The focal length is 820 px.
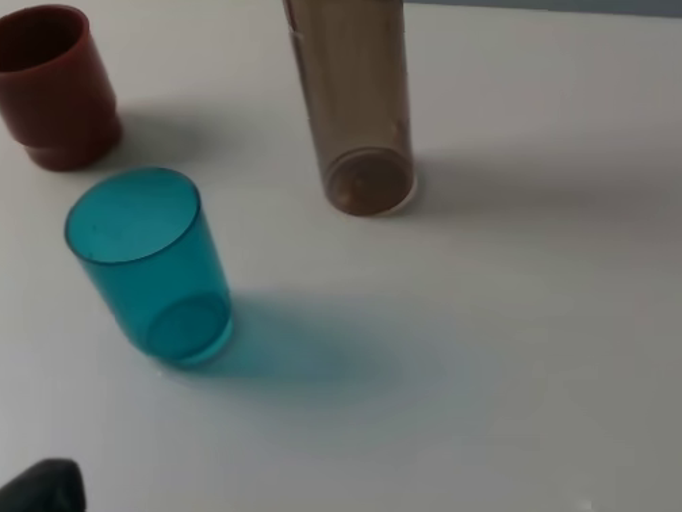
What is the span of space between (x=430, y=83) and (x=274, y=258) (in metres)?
0.200

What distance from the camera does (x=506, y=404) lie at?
43.4 cm

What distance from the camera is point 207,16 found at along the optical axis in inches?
28.26

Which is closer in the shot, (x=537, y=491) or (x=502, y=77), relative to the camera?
(x=537, y=491)

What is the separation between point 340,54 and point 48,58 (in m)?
0.265

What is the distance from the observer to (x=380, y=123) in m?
0.492

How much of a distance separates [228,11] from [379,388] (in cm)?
40.9

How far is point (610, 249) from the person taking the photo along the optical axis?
497mm

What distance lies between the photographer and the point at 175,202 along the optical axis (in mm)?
451

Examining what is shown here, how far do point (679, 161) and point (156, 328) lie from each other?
1.150 feet

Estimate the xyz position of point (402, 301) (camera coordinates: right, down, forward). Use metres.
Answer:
(0.037, 0.027, 0.489)

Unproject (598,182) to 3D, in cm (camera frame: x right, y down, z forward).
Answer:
(16.9, -4.8, 53.6)

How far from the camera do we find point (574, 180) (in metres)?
0.539

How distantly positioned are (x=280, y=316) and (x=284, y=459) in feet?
0.310

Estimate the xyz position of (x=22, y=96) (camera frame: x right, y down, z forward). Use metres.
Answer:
(-0.208, -0.104, 0.556)

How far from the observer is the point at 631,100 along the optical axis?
0.586 meters

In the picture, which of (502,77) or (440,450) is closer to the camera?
(440,450)

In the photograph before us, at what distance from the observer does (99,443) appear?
1.471ft

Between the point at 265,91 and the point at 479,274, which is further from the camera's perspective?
the point at 265,91

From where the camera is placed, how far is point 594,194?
529mm

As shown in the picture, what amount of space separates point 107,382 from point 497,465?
22.2 cm
